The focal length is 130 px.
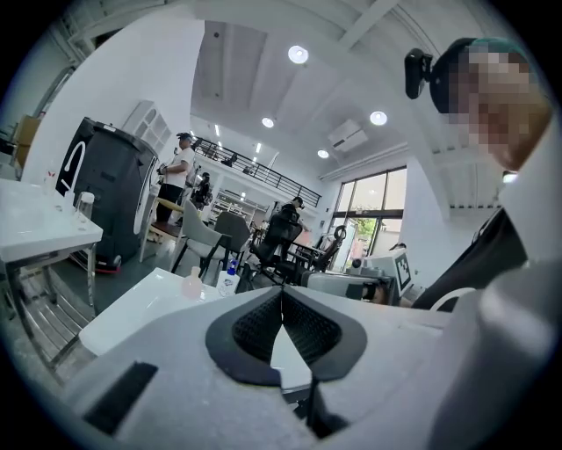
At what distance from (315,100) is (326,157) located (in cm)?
278.4

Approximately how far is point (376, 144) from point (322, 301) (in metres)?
6.40

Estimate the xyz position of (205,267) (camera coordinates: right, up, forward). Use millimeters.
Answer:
(-589, -353, 914)

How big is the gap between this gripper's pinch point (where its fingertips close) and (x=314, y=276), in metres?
0.06

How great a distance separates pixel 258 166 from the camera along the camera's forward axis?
6.26 metres

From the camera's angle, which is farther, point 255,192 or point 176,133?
point 255,192

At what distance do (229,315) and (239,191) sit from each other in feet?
21.57

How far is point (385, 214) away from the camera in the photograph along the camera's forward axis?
12.772ft

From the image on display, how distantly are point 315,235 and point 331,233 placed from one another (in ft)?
2.73

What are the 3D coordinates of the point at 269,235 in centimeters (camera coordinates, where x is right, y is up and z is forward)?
(-16.4, -17.5, 175.3)

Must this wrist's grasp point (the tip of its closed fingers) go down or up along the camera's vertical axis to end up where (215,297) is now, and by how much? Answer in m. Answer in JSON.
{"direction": "down", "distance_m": 0.236}

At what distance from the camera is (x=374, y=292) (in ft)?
0.54

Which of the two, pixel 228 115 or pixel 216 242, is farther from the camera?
pixel 228 115

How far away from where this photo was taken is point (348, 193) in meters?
5.90

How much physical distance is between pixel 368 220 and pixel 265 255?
4.57m

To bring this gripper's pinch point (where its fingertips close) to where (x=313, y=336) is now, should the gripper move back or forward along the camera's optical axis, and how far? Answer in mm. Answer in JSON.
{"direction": "back", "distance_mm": 46}

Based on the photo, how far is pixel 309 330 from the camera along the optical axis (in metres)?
0.07

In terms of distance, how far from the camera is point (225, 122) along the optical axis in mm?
5072

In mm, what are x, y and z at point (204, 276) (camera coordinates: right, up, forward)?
(-891, -629, 1345)

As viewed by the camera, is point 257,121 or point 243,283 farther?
point 257,121

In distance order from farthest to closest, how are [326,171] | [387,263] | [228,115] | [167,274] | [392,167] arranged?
1. [326,171]
2. [228,115]
3. [392,167]
4. [167,274]
5. [387,263]

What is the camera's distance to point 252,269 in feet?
1.56

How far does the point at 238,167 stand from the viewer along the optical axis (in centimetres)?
604.4

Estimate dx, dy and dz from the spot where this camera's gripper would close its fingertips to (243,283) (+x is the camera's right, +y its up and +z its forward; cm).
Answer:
(-15.1, -18.0, 35.7)

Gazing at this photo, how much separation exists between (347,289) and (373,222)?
531.8 cm

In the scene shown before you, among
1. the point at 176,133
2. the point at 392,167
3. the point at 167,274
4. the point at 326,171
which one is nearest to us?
the point at 167,274

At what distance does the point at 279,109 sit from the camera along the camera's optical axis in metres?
4.39
